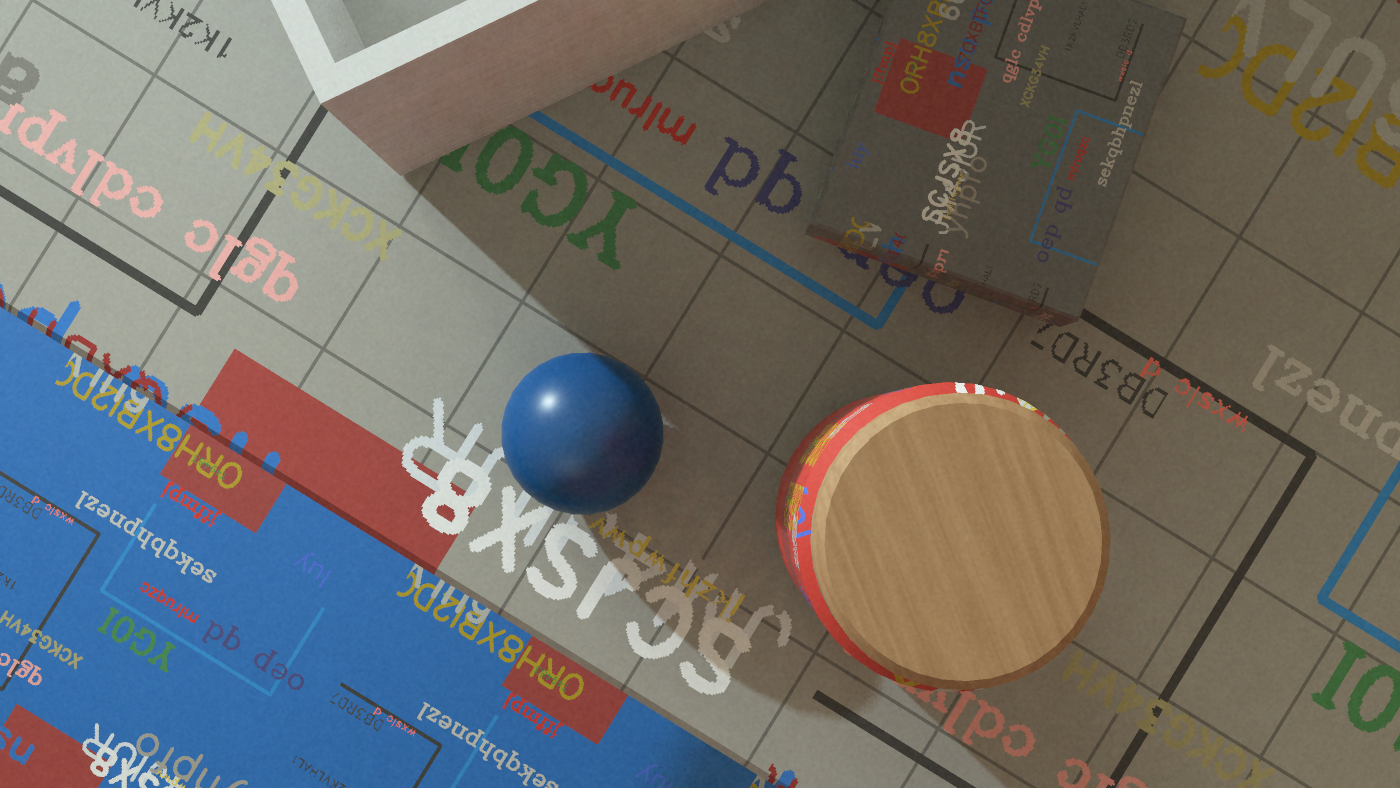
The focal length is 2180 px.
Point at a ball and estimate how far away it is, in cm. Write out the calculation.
Position in the image: (582, 433)
Endpoints: (501, 434), (662, 434)
Span in the image = 662 − 501 = 161 px
Physical span ≈ 3.9 cm
Depth = focal length × physical span ÷ span in the image = 2180 × 3.9 ÷ 161 = 52.8 cm
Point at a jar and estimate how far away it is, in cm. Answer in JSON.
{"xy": [944, 534], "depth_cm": 41.9}
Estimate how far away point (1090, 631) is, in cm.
55.3
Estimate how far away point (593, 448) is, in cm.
51.5
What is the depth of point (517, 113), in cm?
54.5
